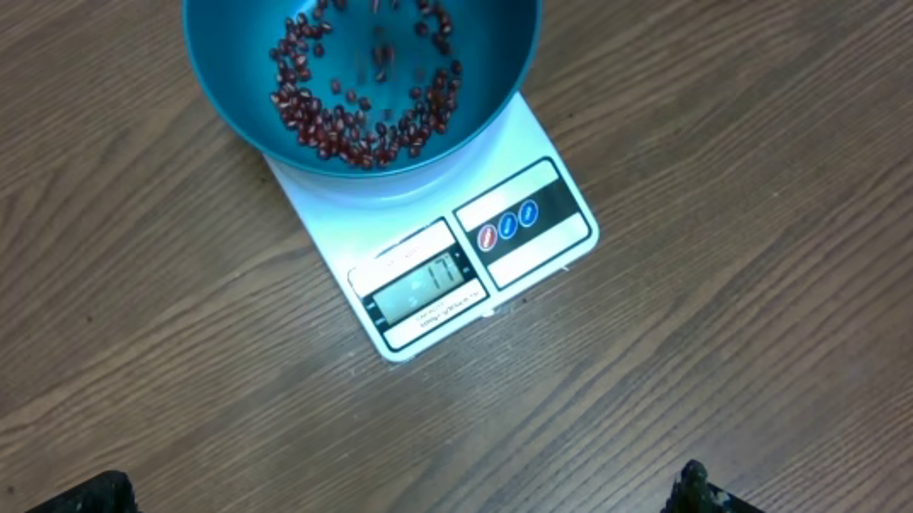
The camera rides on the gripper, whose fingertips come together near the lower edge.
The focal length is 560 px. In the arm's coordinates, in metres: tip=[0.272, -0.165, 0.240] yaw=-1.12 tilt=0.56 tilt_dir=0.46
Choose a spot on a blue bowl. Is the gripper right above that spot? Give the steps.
Blue bowl: at (232, 26)
Spot straight below the gripper: (410, 405)
Gap right in the image ≈ -0.095 m
Gap up in the image ≈ 0.203 m
Image right, in the arm's axes = (cos(yaw), sin(yaw)) = (cos(-1.12), sin(-1.12)) = (0.436, -0.900)
Image up, in the arm's axes = (-sin(yaw), cos(yaw)) = (0.900, 0.436)
Move = gap right × image right + gap up × image up = -0.095 × (0.436, -0.900) + 0.203 × (0.900, 0.436) = (0.141, 0.174) m
Target = tip + move = (0.272, -0.165) + (0.141, 0.174) = (0.413, 0.009) m
Distance to move = √(0.141² + 0.174²) = 0.224 m
Lined up (within 0.02 m)? 0.224 ≥ 0.02, so no
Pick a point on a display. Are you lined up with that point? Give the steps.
Display: at (436, 278)
Spot straight below the gripper: (410, 405)
Gap right in the image ≈ 0.015 m
Gap up in the image ≈ 0.077 m
Image right, in the arm's axes = (cos(yaw), sin(yaw)) = (cos(-1.12), sin(-1.12)) = (0.436, -0.900)
Image up, in the arm's axes = (-sin(yaw), cos(yaw)) = (0.900, 0.436)
Move = gap right × image right + gap up × image up = 0.015 × (0.436, -0.900) + 0.077 × (0.900, 0.436) = (0.076, 0.020) m
Target = tip + move = (0.272, -0.165) + (0.076, 0.020) = (0.348, -0.145) m
Distance to move = √(0.076² + 0.020²) = 0.079 m
Lined up (within 0.02 m)? 0.079 ≥ 0.02, so no
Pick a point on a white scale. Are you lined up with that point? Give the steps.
White scale: at (445, 236)
Spot straight below the gripper: (410, 405)
Gap right in the image ≈ 0.020 m
Gap up in the image ≈ 0.101 m
Image right, in the arm's axes = (cos(yaw), sin(yaw)) = (cos(-1.12), sin(-1.12)) = (0.436, -0.900)
Image up, in the arm's axes = (-sin(yaw), cos(yaw)) = (0.900, 0.436)
Move = gap right × image right + gap up × image up = 0.020 × (0.436, -0.900) + 0.101 × (0.900, 0.436) = (0.100, 0.026) m
Target = tip + move = (0.272, -0.165) + (0.100, 0.026) = (0.372, -0.139) m
Distance to move = √(0.100² + 0.026²) = 0.103 m
Lined up (within 0.02 m)? 0.103 ≥ 0.02, so no
